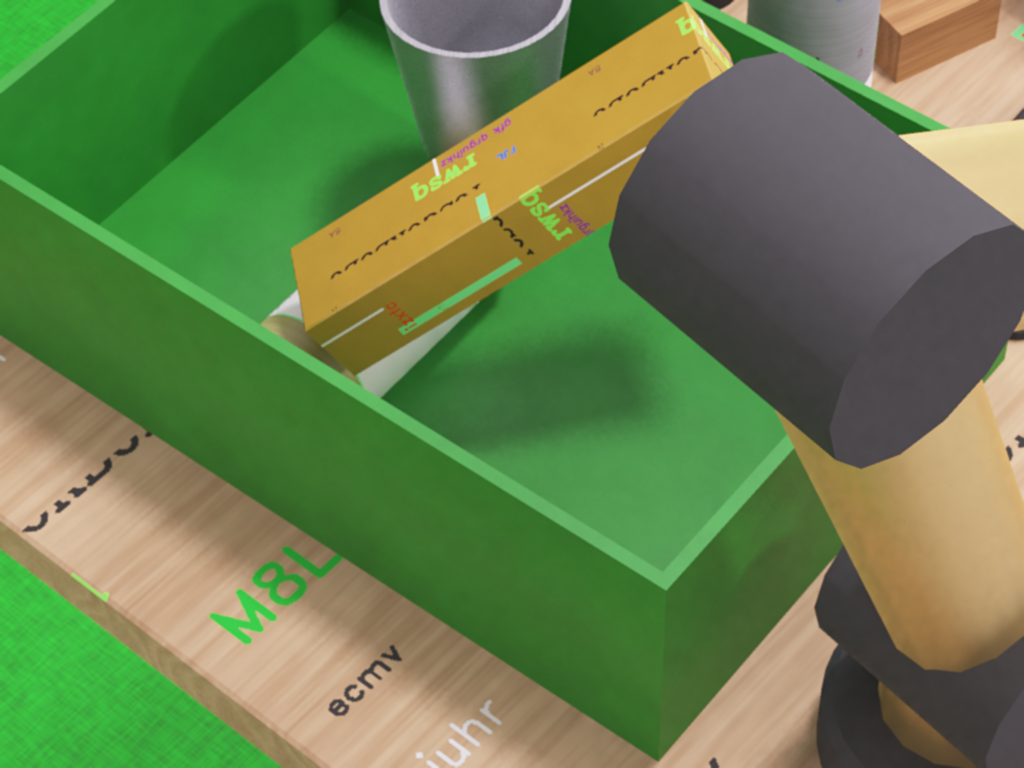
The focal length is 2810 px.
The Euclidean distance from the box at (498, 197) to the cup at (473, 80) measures nine centimetres.
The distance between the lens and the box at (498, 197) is one hundred eleven centimetres.
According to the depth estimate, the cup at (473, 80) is one hundred nineteen centimetres from the camera.
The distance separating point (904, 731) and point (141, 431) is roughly thirty-seven centimetres.
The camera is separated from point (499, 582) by one hundred eleven centimetres.
